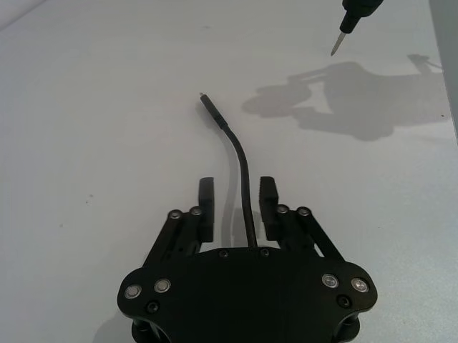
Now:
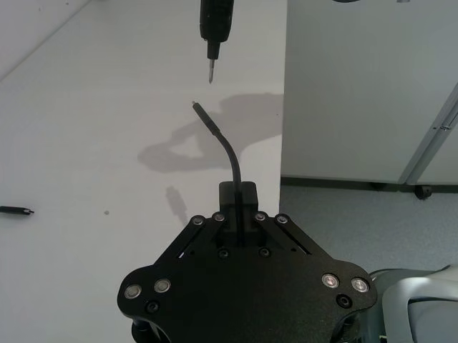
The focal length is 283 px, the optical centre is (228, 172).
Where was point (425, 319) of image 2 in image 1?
out of view
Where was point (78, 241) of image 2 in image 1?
[117, 272]
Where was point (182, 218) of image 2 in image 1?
hidden
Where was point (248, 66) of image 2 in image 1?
[375, 26]
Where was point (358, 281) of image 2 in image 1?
on the gripper
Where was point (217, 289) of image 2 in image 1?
on the gripper
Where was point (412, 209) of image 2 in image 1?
out of view
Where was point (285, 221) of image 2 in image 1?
on the gripper
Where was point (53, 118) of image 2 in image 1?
[95, 66]
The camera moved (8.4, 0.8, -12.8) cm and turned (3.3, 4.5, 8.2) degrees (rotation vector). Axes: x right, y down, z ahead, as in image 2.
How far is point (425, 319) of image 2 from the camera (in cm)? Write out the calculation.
Same point in image 1: out of view, so can't triangulate
Estimated depth ≈ 67.4 cm
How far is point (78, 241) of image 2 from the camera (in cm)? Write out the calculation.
Same point in image 1: (117, 272)
Lens distortion: small
Without the rotation = (117, 272) rotated by (-3.3, -4.5, -8.2) degrees = (105, 312)
Disparity in y = 312 − 241 = 71 px
Pixels from centre = 312 − 172 = 140 px
Depth = (focal length × move down − pixels from centre × move ahead) ÷ disparity = (283 × 0.8 − 140 × (-12.8)) ÷ 71 = (226.4 − (-1792)) ÷ 71 = 2018.4 ÷ 71 = 28.4 cm
